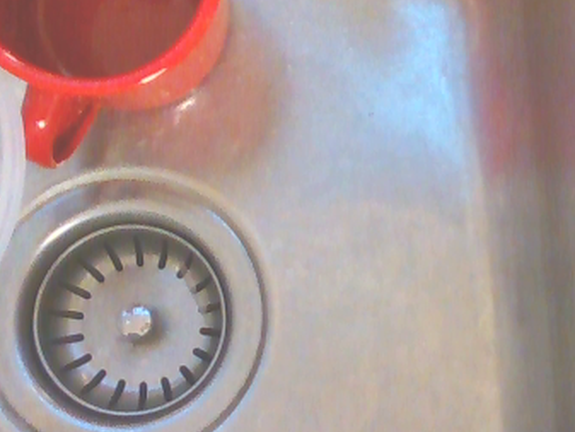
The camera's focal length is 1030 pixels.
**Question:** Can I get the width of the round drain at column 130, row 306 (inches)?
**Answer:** 2.9 inches

